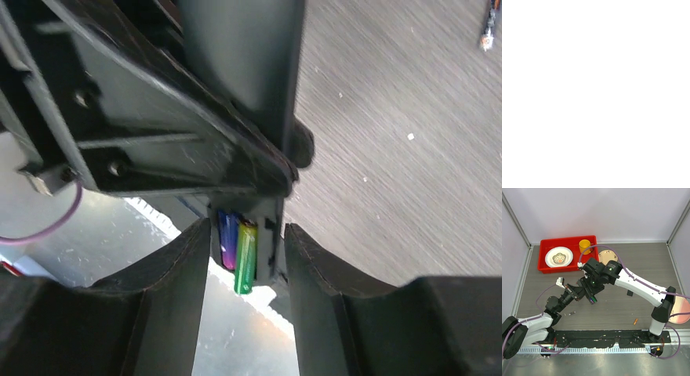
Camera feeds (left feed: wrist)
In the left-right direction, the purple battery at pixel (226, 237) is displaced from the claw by 10 mm left.
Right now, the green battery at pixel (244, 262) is 19 mm from the gripper tips.
